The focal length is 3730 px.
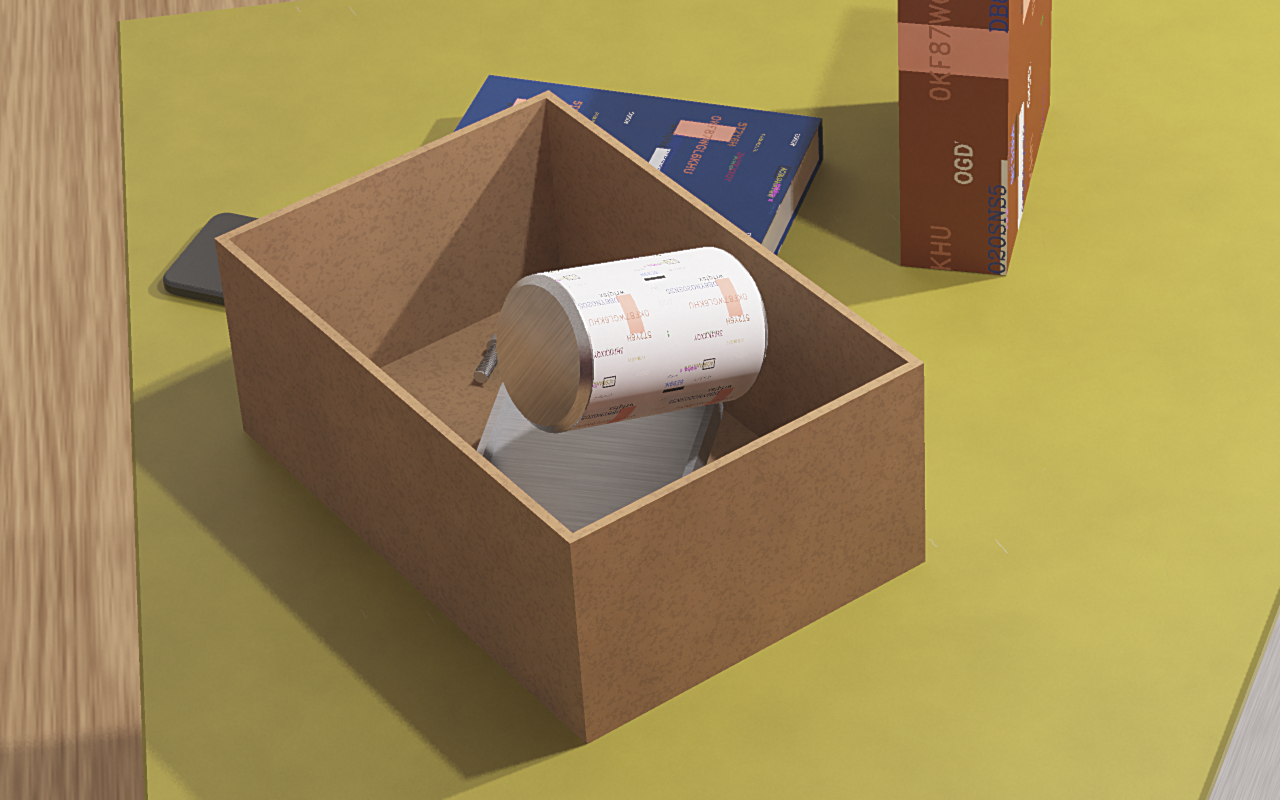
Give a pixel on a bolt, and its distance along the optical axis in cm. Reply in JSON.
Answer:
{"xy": [487, 362], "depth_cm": 191.1}

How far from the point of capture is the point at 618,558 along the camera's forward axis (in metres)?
1.65

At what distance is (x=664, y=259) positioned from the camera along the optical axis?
5.734ft

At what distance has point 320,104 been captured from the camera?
2.13m

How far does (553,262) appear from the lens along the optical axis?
77.44 inches

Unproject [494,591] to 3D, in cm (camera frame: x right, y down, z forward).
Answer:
(-6.7, 8.8, 171.7)

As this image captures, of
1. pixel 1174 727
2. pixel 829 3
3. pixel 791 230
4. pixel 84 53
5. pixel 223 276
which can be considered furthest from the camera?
pixel 84 53

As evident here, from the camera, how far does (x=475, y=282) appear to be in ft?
6.36

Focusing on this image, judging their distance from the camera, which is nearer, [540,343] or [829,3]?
[540,343]

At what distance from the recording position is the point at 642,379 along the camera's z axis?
5.621 ft

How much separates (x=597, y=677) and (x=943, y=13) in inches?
16.15

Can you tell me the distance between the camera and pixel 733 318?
5.710 feet

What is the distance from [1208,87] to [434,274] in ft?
1.55

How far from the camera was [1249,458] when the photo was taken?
1.84 metres

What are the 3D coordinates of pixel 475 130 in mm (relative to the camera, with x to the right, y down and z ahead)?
(-83, -136, 1887)

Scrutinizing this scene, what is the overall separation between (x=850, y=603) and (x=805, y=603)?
1.17 inches

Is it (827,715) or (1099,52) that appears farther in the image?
(1099,52)

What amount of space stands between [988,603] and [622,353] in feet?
0.71
